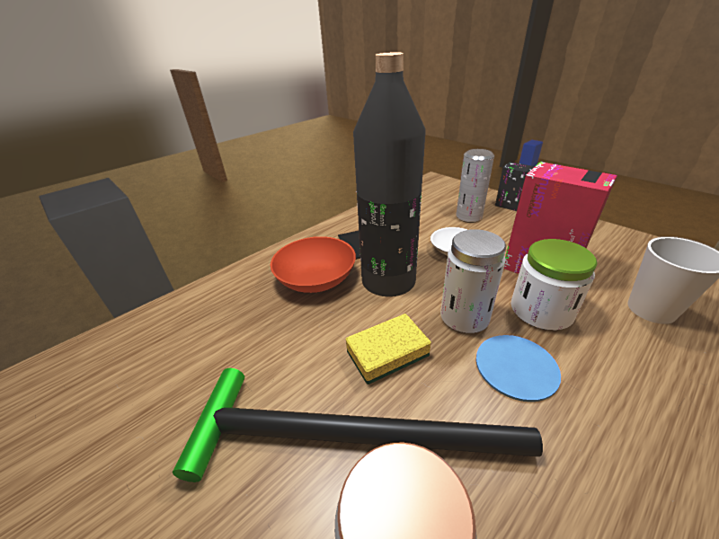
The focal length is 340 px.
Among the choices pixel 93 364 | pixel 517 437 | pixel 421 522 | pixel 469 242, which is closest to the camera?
pixel 421 522

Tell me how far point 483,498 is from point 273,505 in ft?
0.611

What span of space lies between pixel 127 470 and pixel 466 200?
63.8 centimetres

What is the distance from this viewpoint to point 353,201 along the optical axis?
9.154 ft

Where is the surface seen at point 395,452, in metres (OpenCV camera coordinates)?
(0.022, 0.116, 0.213)

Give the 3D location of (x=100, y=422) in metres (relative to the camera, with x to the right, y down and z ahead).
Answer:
(-0.286, 0.169, 0.372)

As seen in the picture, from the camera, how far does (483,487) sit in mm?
303

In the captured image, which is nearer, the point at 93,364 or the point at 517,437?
the point at 517,437

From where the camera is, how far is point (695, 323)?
443 millimetres

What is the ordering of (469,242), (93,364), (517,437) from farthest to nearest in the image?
(93,364) > (469,242) > (517,437)

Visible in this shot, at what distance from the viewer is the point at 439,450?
1.086 feet

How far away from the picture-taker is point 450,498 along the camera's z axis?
191 mm

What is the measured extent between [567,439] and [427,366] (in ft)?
0.503

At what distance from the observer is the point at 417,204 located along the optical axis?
17.46 inches

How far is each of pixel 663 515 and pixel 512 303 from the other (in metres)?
0.251

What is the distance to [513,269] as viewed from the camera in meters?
0.546

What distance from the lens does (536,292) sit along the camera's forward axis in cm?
42.2

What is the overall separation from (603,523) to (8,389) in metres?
0.649

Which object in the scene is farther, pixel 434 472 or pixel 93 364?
pixel 93 364

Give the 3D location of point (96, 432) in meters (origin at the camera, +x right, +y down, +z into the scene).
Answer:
(-0.283, 0.176, 0.363)

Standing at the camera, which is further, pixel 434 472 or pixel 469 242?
pixel 469 242

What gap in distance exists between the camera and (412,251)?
0.482m

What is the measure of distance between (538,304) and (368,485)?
32.8cm
